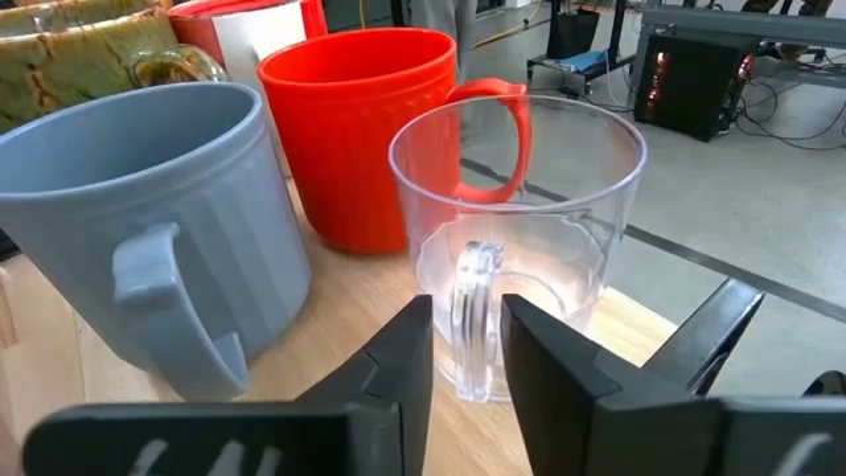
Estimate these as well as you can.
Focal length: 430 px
To push the red mug seen at (345, 119) away from the gripper, which side of it should your hand go on, left or right, as seen from the camera?
right
A curtain is raised over the photo from its bottom edge. Which of the grey-blue mug seen at (148, 217) or the red mug seen at (345, 119) gets covered first?
the grey-blue mug
Suppose a straight sweep across the picture passes the red mug seen at (345, 119) and then the grey-blue mug seen at (148, 217). Does it end on the right or left side?
left
Would you disagree or agree with calling it a mistake to say the grey-blue mug seen at (148, 217) is right of the gripper from the camera's view?
agree
Reading the image line by line, starting at the top like a page of text, which of the red mug seen at (345, 119) or the grey-blue mug seen at (148, 217) comes earlier?
the red mug
